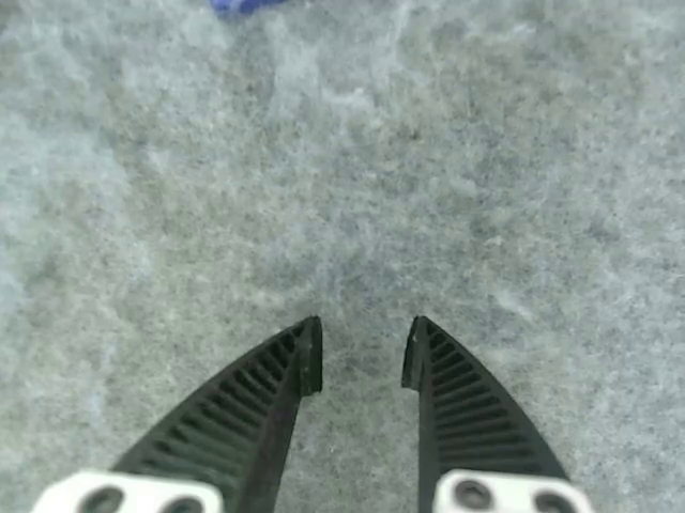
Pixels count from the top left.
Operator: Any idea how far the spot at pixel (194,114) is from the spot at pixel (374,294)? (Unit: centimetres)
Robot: 6.7 cm
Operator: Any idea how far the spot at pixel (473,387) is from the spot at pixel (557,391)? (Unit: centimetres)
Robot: 6.1 cm
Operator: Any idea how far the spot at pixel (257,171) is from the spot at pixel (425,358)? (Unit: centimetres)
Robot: 6.4 cm
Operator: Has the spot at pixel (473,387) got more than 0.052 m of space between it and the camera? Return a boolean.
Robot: True
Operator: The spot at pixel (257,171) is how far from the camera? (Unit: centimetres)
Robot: 12.8 cm
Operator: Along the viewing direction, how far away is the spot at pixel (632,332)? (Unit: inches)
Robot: 5.8 in
